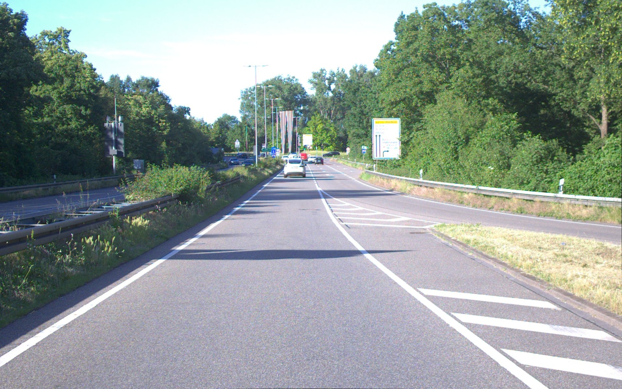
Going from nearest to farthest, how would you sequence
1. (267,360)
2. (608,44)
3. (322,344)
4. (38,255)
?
(267,360)
(322,344)
(38,255)
(608,44)

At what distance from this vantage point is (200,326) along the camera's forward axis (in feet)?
36.1

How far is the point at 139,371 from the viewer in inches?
336

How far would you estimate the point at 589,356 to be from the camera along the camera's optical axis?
30.8 ft

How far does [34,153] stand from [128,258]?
200ft

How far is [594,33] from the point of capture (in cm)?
7095

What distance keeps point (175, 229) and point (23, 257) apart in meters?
11.2

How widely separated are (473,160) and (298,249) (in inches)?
1670

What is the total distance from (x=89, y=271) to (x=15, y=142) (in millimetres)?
59344

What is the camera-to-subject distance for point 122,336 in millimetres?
10393

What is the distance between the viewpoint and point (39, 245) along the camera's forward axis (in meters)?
15.3

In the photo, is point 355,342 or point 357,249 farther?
point 357,249

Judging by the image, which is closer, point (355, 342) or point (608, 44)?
point (355, 342)

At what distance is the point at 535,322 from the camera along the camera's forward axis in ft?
37.7

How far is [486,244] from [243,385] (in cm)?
1452

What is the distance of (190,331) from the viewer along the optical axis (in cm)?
1070

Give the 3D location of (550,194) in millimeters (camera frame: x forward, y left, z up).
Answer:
(40331, -8784, -155)

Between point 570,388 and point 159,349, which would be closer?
point 570,388

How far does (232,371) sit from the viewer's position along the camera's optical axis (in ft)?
28.1

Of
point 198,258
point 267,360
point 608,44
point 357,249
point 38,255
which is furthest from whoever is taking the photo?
point 608,44

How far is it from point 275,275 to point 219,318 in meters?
4.78

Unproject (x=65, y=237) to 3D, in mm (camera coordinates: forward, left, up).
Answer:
(17894, 3916, -747)

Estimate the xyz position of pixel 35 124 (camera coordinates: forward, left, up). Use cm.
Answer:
(7919, 1954, 468)
